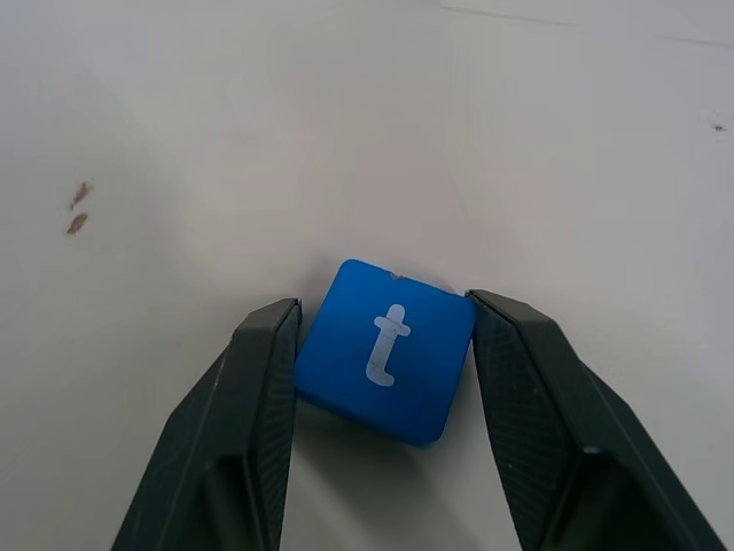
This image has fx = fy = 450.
Input: For my lab report, what is the width of the blue block @ (383, 355)? Give it in centimeters.
Output: 3.2 centimeters
Input: How far off is the blue block @ (383, 355) from whoever took this picture? Give it in centimeters.
Output: 9.2 centimeters
